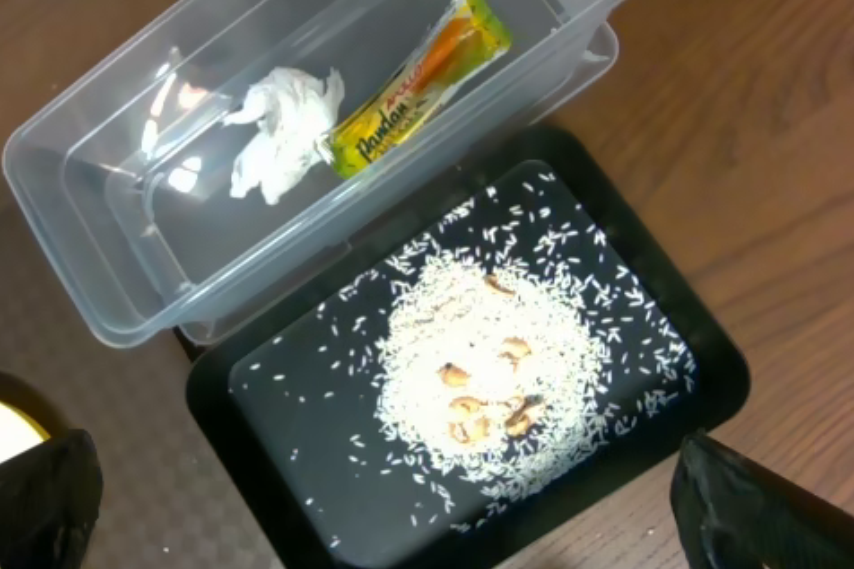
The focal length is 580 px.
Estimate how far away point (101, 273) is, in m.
0.308
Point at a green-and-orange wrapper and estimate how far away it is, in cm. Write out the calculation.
Pixel: (411, 79)
Edge pixels: (334, 167), (491, 11)
Apparent span = √((491 - 334)² + (167 - 11)²) = 221 px
Physical span ≈ 13.3 cm
Distance from the camera = focal length × physical span / apparent span = 580 × 13.3 / 221 = 34.9 cm
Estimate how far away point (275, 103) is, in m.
0.357
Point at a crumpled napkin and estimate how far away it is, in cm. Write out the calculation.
Pixel: (280, 130)
Edge pixels: (280, 196), (284, 67)
Apparent span = √((284 - 280)² + (196 - 67)²) = 129 px
Physical span ≈ 7.9 cm
Distance from the camera = focal length × physical span / apparent span = 580 × 7.9 / 129 = 35.5 cm
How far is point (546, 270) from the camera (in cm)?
35.0
